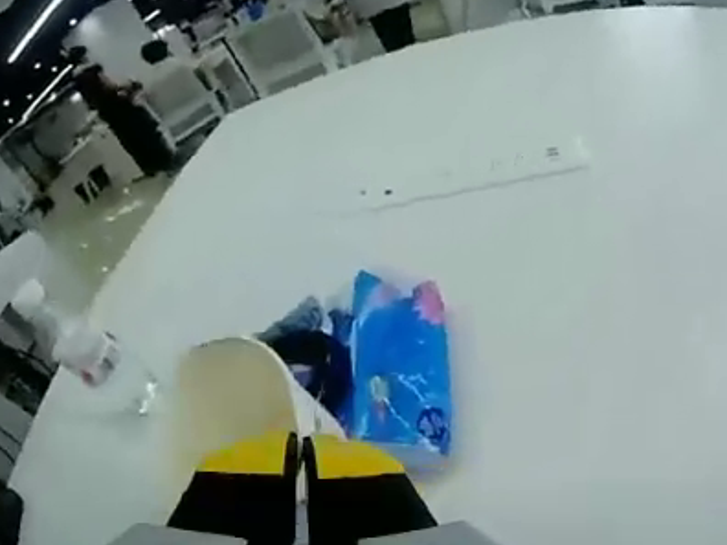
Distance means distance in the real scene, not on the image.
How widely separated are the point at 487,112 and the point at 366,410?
0.444 metres

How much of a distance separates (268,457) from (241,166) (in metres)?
0.685

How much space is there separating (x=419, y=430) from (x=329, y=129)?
55.8cm

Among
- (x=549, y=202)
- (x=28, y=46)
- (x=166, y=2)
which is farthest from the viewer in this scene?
(x=28, y=46)

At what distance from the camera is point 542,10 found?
1.606m

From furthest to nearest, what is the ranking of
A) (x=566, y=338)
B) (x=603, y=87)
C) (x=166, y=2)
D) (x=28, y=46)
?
(x=28, y=46)
(x=166, y=2)
(x=603, y=87)
(x=566, y=338)

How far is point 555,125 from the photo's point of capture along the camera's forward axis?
16.85 inches

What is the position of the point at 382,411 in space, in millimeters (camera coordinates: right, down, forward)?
(14, 87, 234)

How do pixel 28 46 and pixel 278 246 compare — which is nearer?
pixel 278 246

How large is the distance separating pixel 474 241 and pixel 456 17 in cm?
282.0

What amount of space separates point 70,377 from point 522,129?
72.4 centimetres

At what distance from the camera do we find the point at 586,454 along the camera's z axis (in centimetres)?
19.9

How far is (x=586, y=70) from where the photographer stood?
1.613 ft

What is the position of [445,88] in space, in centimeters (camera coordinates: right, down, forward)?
(14.8, -30.8, 59.9)

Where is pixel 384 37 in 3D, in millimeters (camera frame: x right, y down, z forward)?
(203, -1605, 2324)

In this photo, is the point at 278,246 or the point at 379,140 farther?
the point at 379,140

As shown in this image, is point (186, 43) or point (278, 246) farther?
point (186, 43)

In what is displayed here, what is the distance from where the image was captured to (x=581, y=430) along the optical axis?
211mm

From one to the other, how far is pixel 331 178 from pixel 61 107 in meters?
6.149

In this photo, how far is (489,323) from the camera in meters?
0.294

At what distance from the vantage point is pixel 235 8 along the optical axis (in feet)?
8.869

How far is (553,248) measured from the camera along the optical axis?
31.5 cm

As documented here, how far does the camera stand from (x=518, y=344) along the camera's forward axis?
0.273 metres
